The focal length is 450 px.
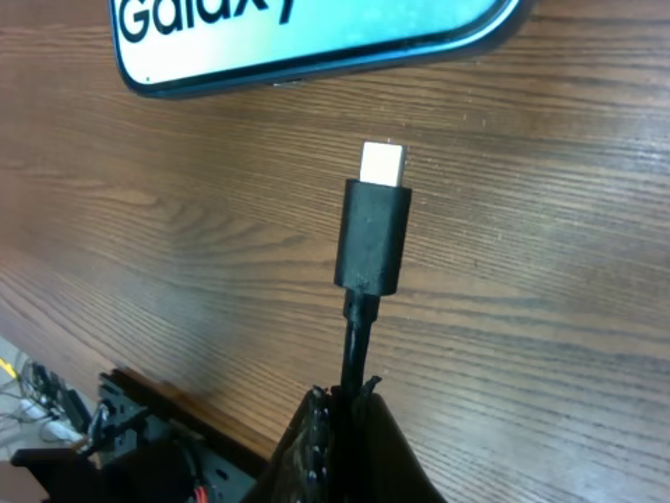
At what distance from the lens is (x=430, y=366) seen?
1.002 ft

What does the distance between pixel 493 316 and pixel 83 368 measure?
1.689 ft

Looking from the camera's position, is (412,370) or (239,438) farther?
(239,438)

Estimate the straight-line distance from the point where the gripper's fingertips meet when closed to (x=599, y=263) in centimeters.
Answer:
20.7

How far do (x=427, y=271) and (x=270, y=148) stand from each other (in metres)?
0.16

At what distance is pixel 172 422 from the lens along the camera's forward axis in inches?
17.00

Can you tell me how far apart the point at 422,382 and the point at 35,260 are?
550mm

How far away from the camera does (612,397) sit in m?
0.24

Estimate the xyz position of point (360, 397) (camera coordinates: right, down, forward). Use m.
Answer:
(0.005, 0.028, 0.086)

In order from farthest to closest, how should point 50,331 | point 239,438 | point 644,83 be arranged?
point 50,331 → point 239,438 → point 644,83

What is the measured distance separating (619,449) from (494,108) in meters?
0.21

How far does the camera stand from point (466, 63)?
27.3 centimetres

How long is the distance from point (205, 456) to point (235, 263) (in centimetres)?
17.3

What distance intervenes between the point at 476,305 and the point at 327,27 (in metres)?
0.25

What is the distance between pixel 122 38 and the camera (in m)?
0.08

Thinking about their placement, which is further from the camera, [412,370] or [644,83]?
[412,370]

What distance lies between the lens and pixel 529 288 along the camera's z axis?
0.26 m

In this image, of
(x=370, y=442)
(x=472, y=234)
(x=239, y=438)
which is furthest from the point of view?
(x=239, y=438)

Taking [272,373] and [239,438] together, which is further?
[239,438]

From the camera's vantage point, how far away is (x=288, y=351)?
1.237ft

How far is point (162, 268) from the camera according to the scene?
461 millimetres

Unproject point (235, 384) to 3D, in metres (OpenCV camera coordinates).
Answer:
(-0.090, 0.122, 0.418)

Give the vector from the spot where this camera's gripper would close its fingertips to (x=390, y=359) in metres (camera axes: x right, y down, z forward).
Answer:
(0.036, 0.043, 0.228)

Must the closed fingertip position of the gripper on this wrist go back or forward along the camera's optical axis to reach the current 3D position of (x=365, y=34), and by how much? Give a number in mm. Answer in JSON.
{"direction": "back", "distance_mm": 37}

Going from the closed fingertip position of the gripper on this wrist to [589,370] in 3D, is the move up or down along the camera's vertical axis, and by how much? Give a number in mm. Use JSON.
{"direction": "down", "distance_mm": 34}

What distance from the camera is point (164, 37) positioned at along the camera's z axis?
3.05 inches

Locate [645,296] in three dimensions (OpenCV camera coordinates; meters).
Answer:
(0.165, 0.024, 0.231)
